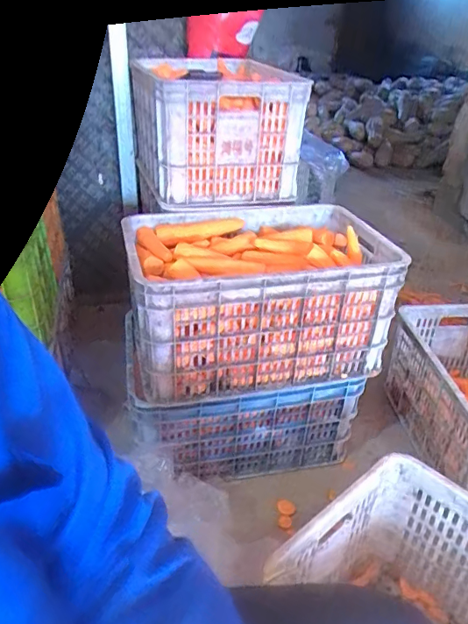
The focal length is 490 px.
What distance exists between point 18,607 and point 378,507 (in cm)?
80.2

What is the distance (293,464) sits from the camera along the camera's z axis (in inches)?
46.65

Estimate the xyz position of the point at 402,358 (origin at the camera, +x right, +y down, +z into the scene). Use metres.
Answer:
(0.462, 0.126, 1.342)

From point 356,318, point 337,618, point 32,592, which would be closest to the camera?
point 32,592

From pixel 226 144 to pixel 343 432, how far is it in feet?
2.462

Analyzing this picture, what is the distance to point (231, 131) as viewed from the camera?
3.881ft

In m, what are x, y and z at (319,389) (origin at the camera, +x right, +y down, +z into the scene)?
(0.187, 0.169, 1.071)

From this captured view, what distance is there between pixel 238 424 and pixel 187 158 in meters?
0.629

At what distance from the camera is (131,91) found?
1517 mm

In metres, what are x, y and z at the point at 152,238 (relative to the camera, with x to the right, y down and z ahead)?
(-0.179, -0.160, 1.071)

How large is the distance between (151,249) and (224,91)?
1.346 feet

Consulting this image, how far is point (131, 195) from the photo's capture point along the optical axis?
5.510 feet

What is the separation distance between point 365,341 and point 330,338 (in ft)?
0.271

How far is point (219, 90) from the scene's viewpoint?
3.633 ft

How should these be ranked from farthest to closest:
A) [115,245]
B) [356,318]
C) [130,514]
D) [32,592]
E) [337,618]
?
[115,245]
[356,318]
[337,618]
[130,514]
[32,592]

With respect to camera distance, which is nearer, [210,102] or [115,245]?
[210,102]

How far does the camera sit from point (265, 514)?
108.1cm

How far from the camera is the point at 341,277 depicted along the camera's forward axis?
36.41 inches

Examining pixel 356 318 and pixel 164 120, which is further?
pixel 164 120

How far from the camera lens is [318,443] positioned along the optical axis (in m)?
1.175

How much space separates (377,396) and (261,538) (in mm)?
658

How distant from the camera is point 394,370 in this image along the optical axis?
1.425 metres

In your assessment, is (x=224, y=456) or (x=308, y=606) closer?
(x=308, y=606)
